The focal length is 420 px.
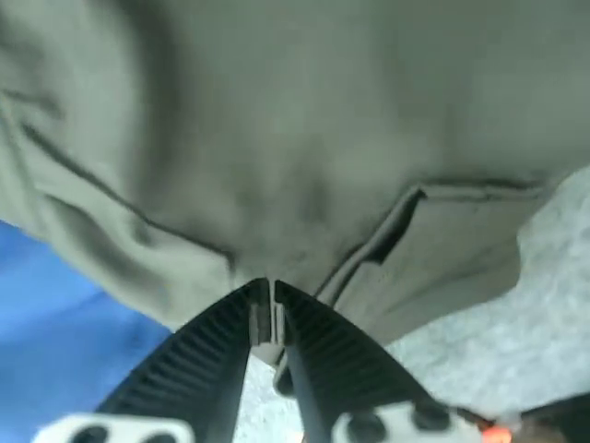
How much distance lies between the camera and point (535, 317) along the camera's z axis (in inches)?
7.79

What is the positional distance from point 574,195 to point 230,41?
0.138 metres

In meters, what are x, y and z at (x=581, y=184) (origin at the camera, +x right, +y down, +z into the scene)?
(0.108, -0.014, 0.157)

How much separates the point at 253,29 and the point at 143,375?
0.295 ft

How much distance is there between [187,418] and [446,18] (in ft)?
0.384

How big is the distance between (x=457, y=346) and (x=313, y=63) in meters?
0.156

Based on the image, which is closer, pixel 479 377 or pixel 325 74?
pixel 325 74

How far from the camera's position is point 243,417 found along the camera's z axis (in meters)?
0.218

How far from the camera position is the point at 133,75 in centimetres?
10.9

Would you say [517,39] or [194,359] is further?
[517,39]

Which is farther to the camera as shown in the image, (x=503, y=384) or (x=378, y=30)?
(x=503, y=384)

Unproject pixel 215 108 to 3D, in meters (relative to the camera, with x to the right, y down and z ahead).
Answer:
(-0.023, -0.033, 0.122)

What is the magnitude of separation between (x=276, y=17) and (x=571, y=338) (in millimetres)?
208

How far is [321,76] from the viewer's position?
4.73 inches

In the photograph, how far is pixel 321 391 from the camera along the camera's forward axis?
0.085 m

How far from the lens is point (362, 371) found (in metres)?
0.090

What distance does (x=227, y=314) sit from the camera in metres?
0.112

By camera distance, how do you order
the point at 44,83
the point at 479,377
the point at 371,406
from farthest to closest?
1. the point at 479,377
2. the point at 44,83
3. the point at 371,406

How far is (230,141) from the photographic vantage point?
126 mm

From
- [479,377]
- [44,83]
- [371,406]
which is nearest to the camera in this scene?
[371,406]

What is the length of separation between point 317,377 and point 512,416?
21.5cm

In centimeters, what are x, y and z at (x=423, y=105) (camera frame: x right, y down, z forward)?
(3.9, -3.5, 12.5)

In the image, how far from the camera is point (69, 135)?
0.117 meters
